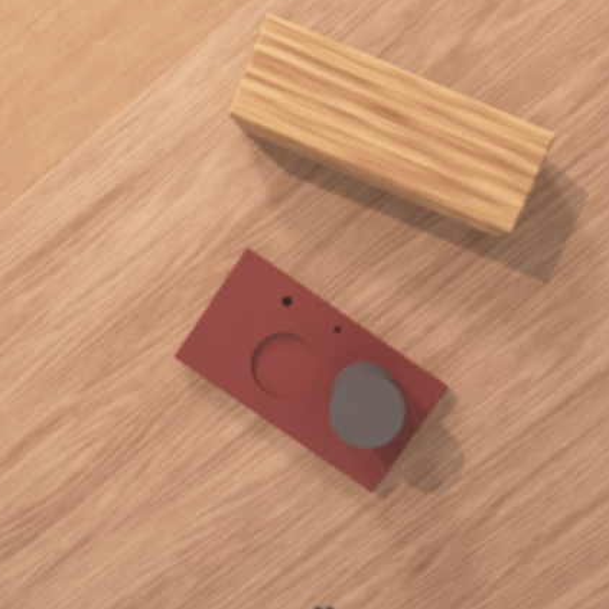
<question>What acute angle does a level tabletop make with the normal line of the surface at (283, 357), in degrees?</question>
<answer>90°.</answer>
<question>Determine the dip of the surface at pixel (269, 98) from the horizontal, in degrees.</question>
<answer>0°.</answer>
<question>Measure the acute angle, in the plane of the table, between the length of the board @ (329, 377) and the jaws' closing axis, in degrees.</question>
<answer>36°.</answer>
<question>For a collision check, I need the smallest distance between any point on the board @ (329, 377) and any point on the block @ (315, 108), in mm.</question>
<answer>58 mm.</answer>
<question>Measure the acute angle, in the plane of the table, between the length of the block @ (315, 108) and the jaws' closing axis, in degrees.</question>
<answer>24°.</answer>
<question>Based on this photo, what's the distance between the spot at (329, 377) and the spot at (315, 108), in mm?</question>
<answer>140 mm.</answer>
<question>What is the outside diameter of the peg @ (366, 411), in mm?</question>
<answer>37 mm.</answer>
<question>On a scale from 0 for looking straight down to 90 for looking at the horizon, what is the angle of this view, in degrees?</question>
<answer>6°.</answer>
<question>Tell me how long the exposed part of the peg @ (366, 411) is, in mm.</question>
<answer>38 mm.</answer>
